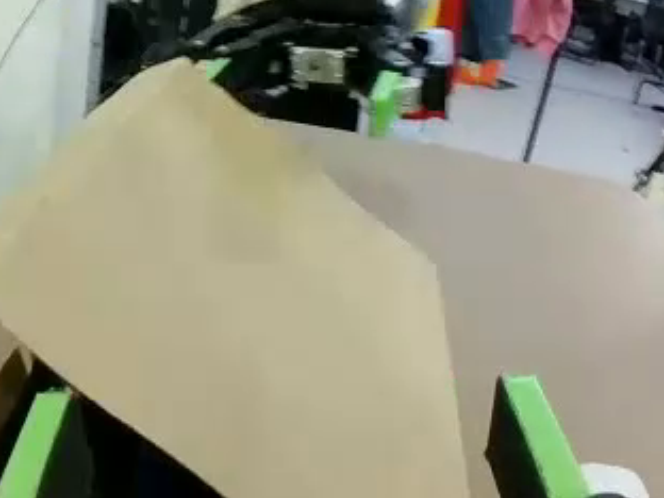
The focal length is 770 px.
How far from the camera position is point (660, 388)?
50.4cm

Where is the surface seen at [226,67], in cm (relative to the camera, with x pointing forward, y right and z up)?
(40.5, -5.6, 9.8)

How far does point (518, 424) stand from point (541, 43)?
190.4 centimetres

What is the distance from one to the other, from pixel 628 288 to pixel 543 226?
4.64 inches

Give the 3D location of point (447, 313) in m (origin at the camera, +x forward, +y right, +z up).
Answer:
(0.551, 0.083, -0.047)

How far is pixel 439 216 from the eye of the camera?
0.704 meters

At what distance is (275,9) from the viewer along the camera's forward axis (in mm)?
450

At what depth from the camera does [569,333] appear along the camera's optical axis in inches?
21.73

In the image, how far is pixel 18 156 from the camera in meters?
1.841

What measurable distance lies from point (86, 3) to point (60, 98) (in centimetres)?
25.5

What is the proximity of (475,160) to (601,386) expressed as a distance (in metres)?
0.407

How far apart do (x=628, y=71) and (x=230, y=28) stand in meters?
5.944

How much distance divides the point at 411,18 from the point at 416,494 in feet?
0.966

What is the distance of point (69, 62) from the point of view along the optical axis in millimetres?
1830

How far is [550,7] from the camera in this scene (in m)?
1.844

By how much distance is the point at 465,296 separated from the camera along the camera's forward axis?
57.6 cm

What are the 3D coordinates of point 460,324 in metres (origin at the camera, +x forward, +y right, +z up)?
(0.543, 0.091, -0.054)

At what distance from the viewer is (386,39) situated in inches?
16.37
